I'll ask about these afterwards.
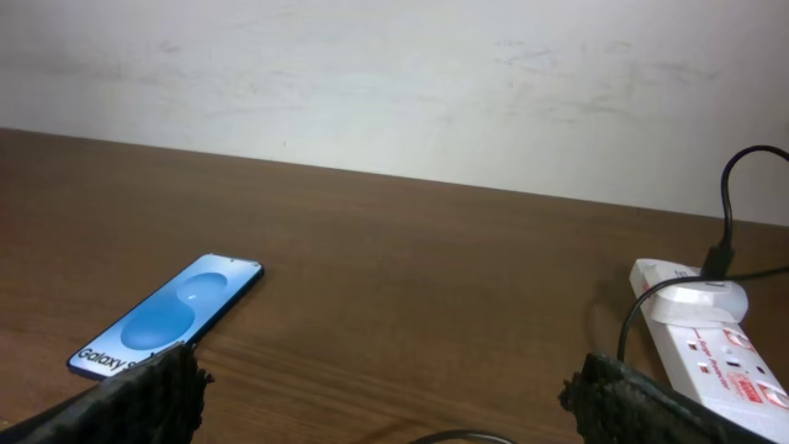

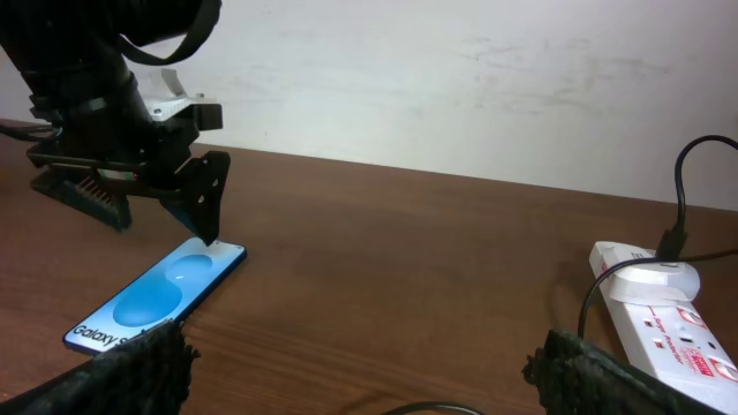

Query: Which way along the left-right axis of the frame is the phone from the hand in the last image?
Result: left
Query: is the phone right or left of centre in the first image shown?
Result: left
